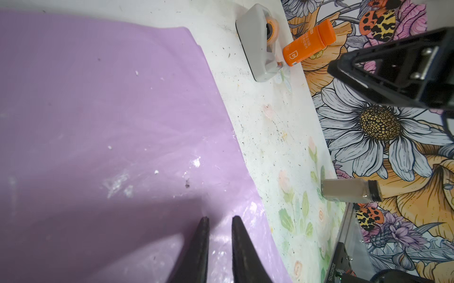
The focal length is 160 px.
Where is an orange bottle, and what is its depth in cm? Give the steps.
Position in the image: (308, 42)
Opposite edges: (303, 34), (315, 53)
Span in pixels = √((315 − 303)² + (53 − 34)²) = 22 px
Real span ≈ 5.2 cm
Distance from the camera = focal length × real span / span in pixels = 160 × 5.2 / 22 = 37.8 cm
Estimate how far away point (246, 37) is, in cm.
29.6
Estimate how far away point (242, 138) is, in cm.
25.0
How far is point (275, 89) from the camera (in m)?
0.361
